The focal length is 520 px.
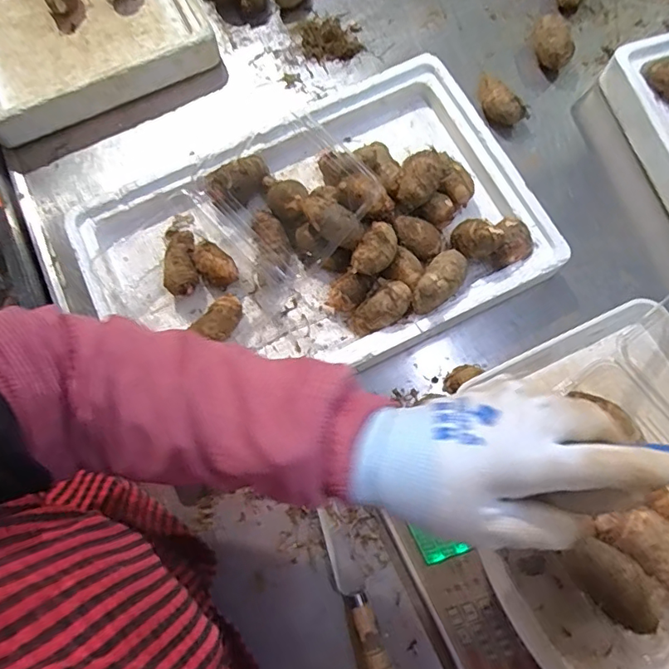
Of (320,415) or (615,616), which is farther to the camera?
(615,616)

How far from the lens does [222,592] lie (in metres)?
0.491

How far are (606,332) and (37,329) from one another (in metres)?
0.421

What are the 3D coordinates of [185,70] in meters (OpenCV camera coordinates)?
(-0.192, -0.339, 0.664)

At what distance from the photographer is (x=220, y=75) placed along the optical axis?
0.674 m

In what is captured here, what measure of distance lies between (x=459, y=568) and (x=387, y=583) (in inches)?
3.33

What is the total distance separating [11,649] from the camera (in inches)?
7.58

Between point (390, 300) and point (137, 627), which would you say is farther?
point (390, 300)

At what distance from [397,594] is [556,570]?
0.167 m

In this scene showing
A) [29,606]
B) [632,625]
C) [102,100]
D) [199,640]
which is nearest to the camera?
[29,606]

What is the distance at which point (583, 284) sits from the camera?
22.54 inches

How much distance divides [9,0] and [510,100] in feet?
2.327

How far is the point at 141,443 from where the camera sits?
0.312m

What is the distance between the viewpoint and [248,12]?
0.701 meters

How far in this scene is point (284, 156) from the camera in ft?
2.015

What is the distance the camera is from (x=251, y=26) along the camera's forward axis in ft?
2.309

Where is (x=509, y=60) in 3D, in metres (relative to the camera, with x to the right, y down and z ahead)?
(0.225, -0.354, 0.665)

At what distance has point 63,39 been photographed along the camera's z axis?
694mm

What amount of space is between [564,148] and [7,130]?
0.677 meters

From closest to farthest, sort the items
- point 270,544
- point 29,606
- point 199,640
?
point 29,606 → point 199,640 → point 270,544

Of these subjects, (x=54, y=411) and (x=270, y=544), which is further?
(x=270, y=544)

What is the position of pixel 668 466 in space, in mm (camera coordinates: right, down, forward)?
(161, 64, 249)

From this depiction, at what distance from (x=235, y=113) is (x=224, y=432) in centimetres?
54.2
